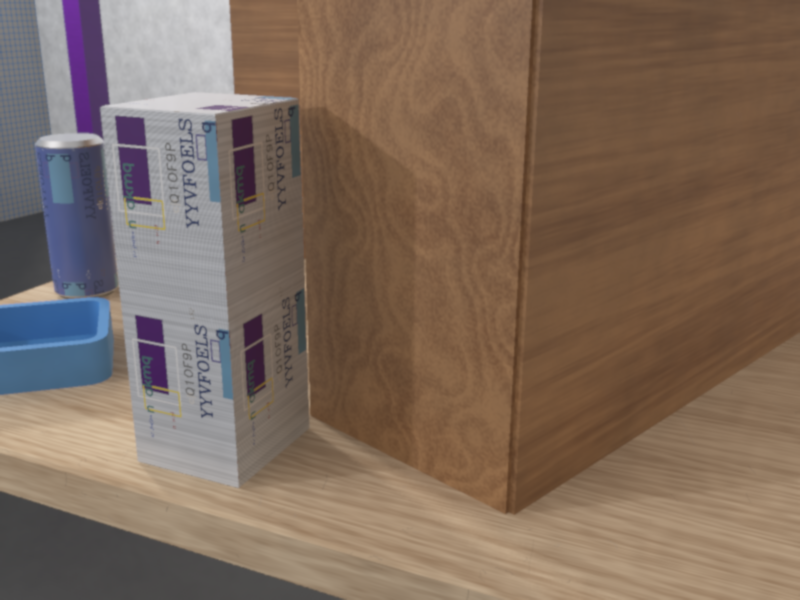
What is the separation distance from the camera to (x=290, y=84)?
31.47 inches

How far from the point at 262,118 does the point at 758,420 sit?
1.139 ft

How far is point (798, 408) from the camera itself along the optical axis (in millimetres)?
551

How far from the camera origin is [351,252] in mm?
474

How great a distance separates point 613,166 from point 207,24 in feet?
12.196

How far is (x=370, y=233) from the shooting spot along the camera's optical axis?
1.508ft

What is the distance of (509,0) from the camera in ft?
1.196

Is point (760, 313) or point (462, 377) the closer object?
point (462, 377)

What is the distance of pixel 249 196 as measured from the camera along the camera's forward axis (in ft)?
1.405

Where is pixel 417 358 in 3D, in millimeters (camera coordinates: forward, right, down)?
(456, 9, 31)

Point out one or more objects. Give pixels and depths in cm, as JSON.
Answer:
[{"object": "can", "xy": [77, 215], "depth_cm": 71.2}]

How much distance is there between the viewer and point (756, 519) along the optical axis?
17.07 inches

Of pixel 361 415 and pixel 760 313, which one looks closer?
pixel 361 415

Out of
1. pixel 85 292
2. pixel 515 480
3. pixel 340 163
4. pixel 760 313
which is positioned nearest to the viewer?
pixel 515 480

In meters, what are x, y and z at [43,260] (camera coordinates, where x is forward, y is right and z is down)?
(3.732, -1.525, -0.169)

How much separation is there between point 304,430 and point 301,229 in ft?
0.398

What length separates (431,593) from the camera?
394 millimetres

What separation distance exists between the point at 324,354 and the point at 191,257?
118mm
